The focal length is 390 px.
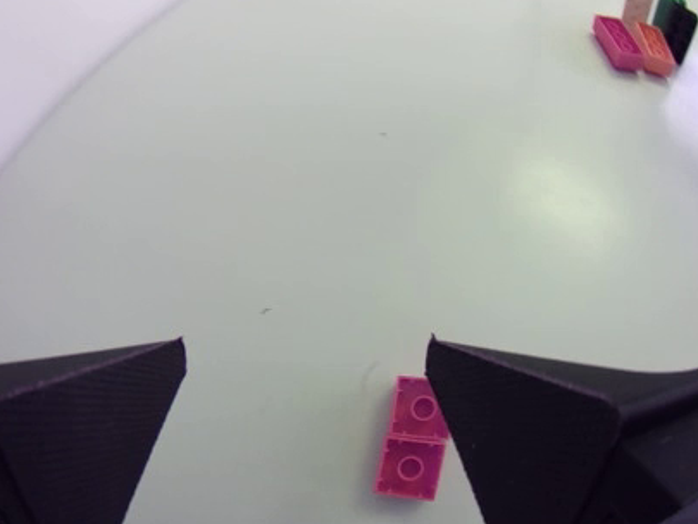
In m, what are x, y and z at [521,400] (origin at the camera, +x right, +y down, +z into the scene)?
(0.035, 0.028, 0.070)

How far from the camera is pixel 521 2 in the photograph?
32.1cm

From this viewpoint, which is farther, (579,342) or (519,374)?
(579,342)

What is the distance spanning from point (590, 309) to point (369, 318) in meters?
0.139

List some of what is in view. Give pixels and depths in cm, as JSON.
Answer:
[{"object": "small red brick", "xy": [411, 442], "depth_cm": 18.1}]

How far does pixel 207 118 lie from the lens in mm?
329

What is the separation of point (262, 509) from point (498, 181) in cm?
25.7

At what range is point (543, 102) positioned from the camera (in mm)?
268

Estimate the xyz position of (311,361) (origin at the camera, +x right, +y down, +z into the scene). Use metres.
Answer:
(-0.022, 0.059, 0.228)

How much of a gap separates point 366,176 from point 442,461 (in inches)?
7.42

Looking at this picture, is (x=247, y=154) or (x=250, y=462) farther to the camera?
(x=247, y=154)

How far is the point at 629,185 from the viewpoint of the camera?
229 mm

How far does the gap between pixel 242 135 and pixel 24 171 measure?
34.9 cm

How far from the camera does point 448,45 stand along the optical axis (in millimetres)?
309

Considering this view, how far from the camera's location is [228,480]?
0.676ft

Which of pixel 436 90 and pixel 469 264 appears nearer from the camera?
pixel 469 264

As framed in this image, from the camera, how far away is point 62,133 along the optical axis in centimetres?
38.8

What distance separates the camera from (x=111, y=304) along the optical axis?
270 millimetres
